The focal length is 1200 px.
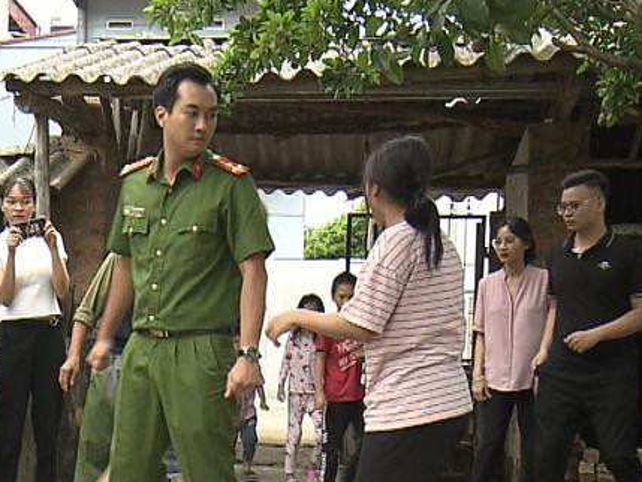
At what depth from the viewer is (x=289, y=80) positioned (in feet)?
23.8

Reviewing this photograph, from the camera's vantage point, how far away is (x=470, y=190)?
11.4 metres

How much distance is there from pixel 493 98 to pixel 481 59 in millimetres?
923

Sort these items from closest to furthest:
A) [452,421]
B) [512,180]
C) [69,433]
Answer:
[452,421]
[69,433]
[512,180]

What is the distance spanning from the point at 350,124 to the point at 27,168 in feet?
8.53

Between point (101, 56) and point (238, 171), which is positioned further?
point (101, 56)

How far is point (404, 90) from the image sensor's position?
25.1 ft

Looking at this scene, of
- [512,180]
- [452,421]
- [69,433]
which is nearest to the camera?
[452,421]

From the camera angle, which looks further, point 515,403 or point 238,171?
point 515,403

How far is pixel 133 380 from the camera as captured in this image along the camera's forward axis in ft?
13.1

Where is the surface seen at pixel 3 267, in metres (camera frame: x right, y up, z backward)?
(-1.57, -0.12, -5.82)

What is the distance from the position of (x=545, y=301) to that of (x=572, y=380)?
0.65 m

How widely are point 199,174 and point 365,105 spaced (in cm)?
433

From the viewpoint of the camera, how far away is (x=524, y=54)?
718 cm

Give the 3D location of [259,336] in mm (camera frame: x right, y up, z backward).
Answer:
(-200, -309, -3917)

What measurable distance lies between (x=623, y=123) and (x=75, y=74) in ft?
13.1

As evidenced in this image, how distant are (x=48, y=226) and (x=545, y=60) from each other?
2967mm

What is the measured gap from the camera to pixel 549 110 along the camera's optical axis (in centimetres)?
867

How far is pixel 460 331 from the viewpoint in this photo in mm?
3674

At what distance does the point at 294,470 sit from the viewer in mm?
8300

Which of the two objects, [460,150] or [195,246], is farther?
[460,150]

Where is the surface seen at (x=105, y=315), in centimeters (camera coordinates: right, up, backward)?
(-80, -27, -440)

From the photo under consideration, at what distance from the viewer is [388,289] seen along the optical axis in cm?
363
